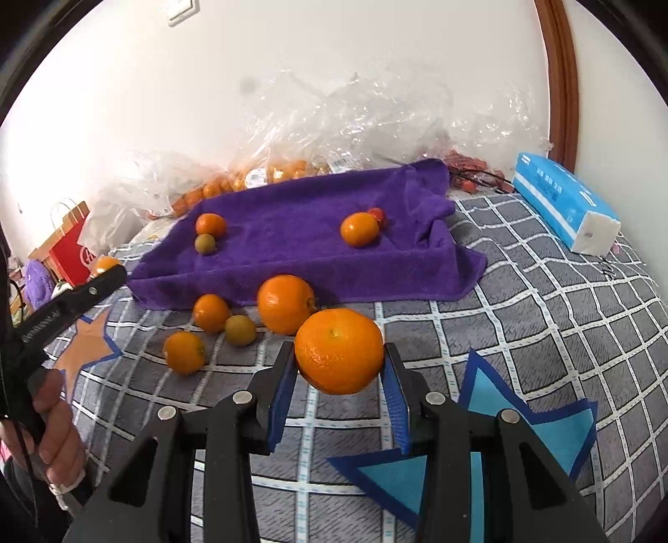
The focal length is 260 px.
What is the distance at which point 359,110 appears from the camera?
332mm

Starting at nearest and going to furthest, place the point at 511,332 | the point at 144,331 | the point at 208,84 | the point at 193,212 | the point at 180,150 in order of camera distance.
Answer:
the point at 511,332 < the point at 144,331 < the point at 193,212 < the point at 208,84 < the point at 180,150

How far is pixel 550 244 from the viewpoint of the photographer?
195 millimetres

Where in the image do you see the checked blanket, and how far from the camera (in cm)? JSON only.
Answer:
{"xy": [522, 318], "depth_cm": 15.2}

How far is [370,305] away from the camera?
0.646 feet

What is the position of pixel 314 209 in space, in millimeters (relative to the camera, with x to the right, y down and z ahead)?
(-32, -99, 330)

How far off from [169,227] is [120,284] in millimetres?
319

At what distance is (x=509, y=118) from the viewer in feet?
0.992

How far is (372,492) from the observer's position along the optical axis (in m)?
0.094

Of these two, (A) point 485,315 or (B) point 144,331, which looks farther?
(B) point 144,331

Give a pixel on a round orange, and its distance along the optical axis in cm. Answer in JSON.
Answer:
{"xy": [334, 364], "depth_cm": 9.7}

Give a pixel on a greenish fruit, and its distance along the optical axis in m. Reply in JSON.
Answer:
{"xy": [240, 330], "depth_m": 0.177}

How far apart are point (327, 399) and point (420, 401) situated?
0.268ft

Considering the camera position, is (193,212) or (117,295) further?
(193,212)

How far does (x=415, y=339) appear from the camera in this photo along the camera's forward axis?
16.5 centimetres

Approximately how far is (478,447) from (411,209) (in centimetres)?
24.6

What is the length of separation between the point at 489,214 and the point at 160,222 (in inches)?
23.93

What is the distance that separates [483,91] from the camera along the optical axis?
13.53 inches

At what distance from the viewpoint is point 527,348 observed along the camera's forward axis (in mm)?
137

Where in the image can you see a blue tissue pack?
[564,201]

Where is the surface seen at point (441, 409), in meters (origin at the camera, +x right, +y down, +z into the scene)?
(0.031, 0.038, 0.068)
